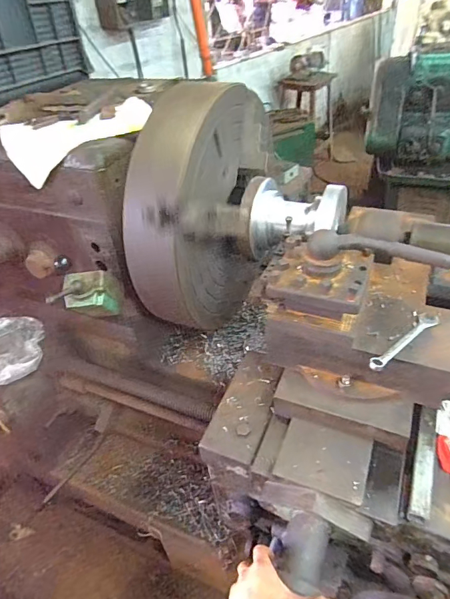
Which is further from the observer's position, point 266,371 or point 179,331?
point 179,331

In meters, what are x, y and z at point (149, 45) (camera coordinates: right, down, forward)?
(-0.429, -1.455, 2.309)

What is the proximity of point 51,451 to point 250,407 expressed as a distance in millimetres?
690

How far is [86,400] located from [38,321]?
24.1 centimetres

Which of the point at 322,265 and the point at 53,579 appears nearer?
the point at 322,265

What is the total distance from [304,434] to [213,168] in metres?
0.47

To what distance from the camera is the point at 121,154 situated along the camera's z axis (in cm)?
73.5

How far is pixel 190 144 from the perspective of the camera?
62.6 centimetres

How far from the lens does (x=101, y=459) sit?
1144 mm

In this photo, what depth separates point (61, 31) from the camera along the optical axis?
3.459 ft

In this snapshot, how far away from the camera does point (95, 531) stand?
1.32 metres

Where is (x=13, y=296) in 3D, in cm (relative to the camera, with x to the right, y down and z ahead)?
(-54.6, -0.8, 104.2)

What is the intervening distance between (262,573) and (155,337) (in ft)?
2.06

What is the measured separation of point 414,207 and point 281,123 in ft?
3.28

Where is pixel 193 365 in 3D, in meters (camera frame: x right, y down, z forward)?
(-0.074, 0.158, 0.963)

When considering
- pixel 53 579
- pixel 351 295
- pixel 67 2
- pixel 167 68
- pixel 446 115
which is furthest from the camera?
pixel 167 68

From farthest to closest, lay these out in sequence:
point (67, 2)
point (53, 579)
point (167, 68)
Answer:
point (167, 68)
point (53, 579)
point (67, 2)

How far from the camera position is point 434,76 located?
1.96 m

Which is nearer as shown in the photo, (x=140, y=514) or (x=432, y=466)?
(x=432, y=466)

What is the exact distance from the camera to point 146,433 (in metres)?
1.18

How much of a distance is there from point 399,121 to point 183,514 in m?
2.12

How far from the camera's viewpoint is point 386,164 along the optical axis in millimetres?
2304

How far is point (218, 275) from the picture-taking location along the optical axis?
82.5cm
